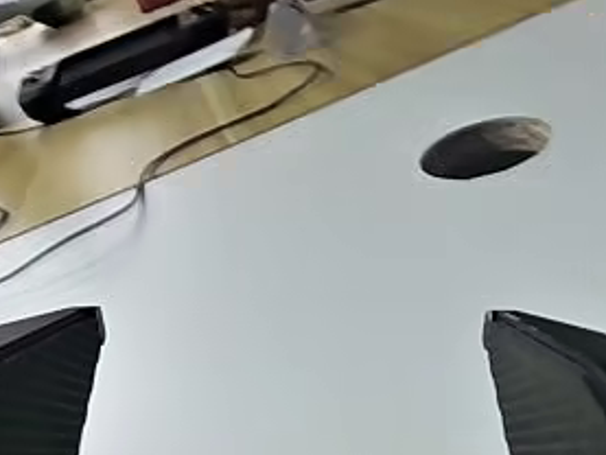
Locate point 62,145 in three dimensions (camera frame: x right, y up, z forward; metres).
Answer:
(-0.195, 0.065, 0.549)

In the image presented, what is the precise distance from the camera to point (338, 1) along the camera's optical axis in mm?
632

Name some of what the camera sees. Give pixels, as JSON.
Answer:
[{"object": "wooden desk", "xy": [263, 86]}]

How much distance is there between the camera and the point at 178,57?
0.637 m

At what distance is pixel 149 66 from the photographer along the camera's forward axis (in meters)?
0.635

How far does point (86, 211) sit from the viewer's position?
396 mm

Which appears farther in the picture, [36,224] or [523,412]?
[36,224]

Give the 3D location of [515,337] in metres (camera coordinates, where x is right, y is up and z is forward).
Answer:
(0.029, -0.015, 0.088)

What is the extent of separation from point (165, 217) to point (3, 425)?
0.278 meters

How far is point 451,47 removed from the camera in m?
0.416

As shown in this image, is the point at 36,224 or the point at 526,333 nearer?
the point at 526,333

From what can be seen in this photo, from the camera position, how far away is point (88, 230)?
1.205 feet

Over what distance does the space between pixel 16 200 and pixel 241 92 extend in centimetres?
17.6

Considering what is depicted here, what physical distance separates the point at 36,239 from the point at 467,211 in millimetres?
252

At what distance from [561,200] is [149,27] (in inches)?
20.34

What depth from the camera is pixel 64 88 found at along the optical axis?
2.062ft

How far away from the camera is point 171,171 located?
0.405 meters
